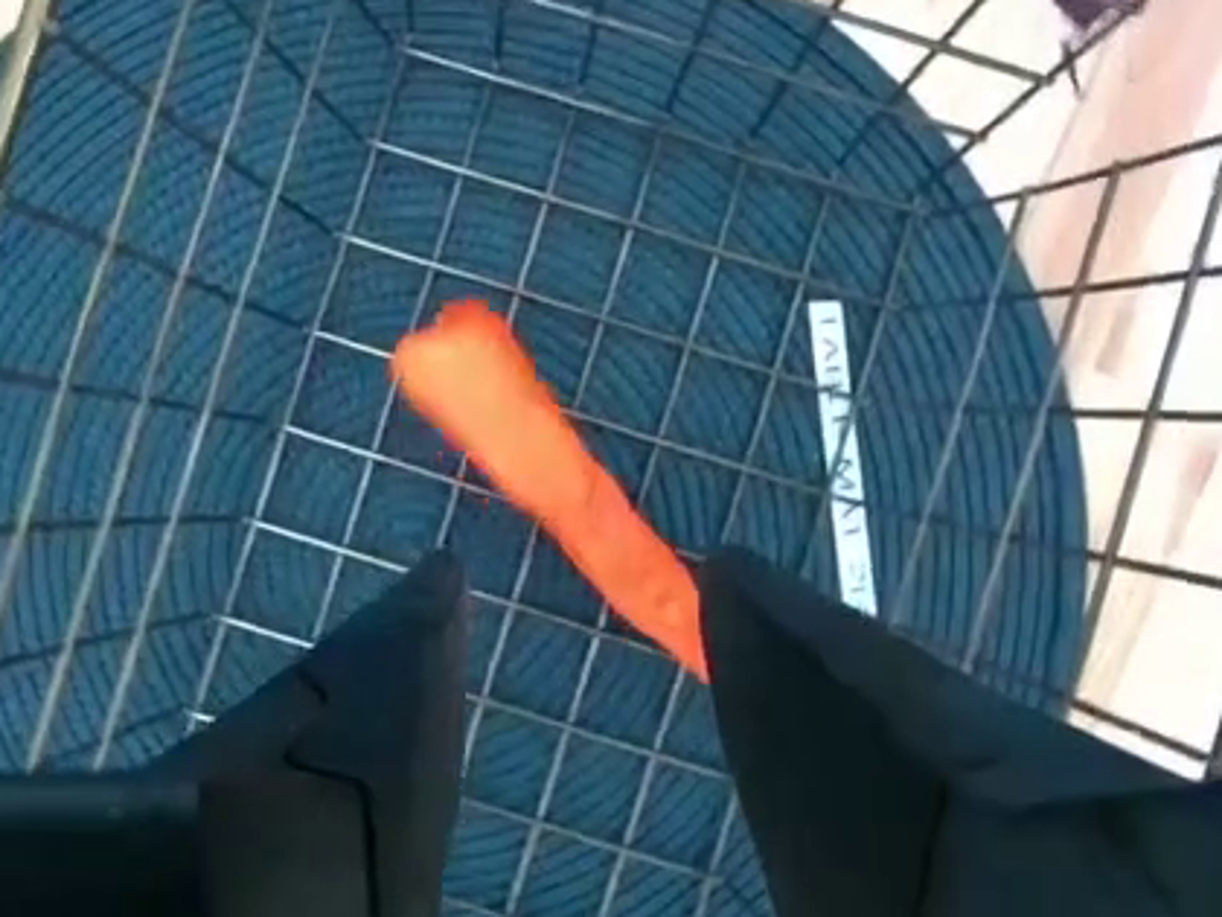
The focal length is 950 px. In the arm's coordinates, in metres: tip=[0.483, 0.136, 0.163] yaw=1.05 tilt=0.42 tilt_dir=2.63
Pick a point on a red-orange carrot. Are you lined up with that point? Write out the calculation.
Red-orange carrot: at (548, 478)
Going straight down, the gripper lands at: (541, 534)
Error right in the image ≈ 0.002 m
Error up in the image ≈ 0.014 m
Image right, in the arm's axes = (cos(yaw), sin(yaw)) = (cos(1.05), sin(1.05)) = (0.498, 0.867)
Image up, in the arm's axes = (-sin(yaw), cos(yaw)) = (-0.867, 0.498)
Move = error right × image right + error up × image up = 0.002 × (0.498, 0.867) + 0.014 × (-0.867, 0.498) = (-0.011, 0.009) m
New position = tip + move = (0.483, 0.136) + (-0.011, 0.009) = (0.472, 0.145) m
Distance to move = √((-0.011)² + 0.009²) = 0.014 m
Lined up (within 0.02 m)? 0.014 < 0.02, so yes
